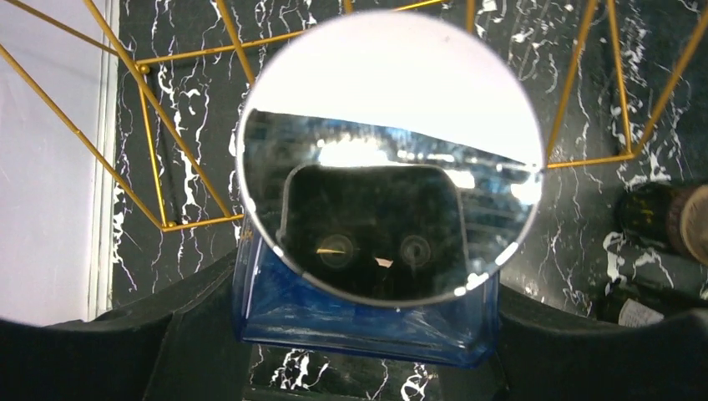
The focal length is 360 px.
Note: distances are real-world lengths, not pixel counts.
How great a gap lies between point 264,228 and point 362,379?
0.394 meters

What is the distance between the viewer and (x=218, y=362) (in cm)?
9.6

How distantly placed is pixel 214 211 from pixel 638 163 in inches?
18.23

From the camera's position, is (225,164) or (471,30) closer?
(471,30)

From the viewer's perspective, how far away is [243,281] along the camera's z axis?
0.287 feet

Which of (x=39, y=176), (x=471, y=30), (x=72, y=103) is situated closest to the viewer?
(x=471, y=30)

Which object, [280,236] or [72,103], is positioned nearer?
[280,236]

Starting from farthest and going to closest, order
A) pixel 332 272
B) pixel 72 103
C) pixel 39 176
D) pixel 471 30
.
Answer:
pixel 72 103 → pixel 39 176 → pixel 471 30 → pixel 332 272

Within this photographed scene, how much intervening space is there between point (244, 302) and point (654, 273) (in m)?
0.454

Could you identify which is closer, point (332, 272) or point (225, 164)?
point (332, 272)

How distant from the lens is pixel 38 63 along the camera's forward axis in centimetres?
38.9

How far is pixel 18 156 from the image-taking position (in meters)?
0.378

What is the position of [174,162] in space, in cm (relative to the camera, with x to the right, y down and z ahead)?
(-20.3, -4.9, 42.4)

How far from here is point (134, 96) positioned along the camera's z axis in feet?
1.390

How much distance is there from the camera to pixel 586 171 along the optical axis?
0.375 metres

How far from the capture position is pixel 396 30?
78 mm

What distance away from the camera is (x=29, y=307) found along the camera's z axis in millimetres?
405

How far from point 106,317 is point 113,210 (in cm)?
42.9

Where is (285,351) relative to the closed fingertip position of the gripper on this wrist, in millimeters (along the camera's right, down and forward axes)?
(-70, 155, 272)

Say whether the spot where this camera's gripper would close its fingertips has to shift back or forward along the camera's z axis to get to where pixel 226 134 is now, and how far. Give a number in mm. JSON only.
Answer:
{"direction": "forward", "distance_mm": 265}

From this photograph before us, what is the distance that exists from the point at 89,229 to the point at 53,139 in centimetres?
11.7

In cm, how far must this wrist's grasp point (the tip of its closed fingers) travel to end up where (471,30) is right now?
32.2

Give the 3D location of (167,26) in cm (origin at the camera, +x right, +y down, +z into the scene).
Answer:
(-20.9, -20.6, 41.5)

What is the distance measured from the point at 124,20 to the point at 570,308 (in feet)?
1.973

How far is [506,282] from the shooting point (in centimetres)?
39.0

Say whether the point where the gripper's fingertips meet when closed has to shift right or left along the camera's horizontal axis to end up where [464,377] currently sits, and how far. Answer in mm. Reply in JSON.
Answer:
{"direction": "right", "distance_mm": 33}

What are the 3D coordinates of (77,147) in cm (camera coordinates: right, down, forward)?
(-33.8, -7.1, 44.6)
